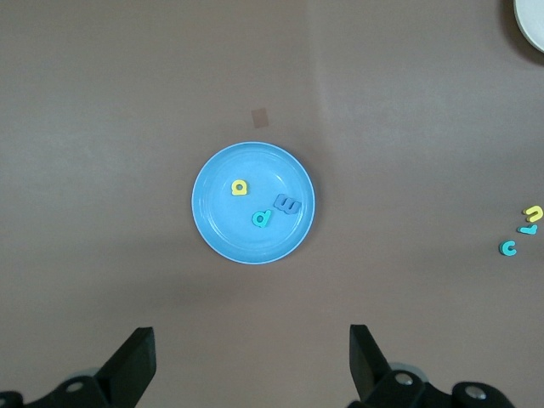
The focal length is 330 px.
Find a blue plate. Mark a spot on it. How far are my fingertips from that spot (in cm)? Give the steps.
Where the fingertips would meet: at (254, 332), depth: about 16.4 cm
Blue plate: at (231, 223), depth: about 55.3 cm
Forward = object depth - fingertip depth = 55.3 - 16.4 = 38.9 cm
Right of the fingertips: about -6.2 cm
Down from the fingertips: about -3.7 cm
Straight-line distance = sqrt(forward^2 + right^2 + down^2) = sqrt(38.9^2 + (-6.2)^2 + (-3.7)^2) = 39.6 cm
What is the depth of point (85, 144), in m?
0.550
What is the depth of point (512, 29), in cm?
51.0
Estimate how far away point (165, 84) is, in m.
0.535
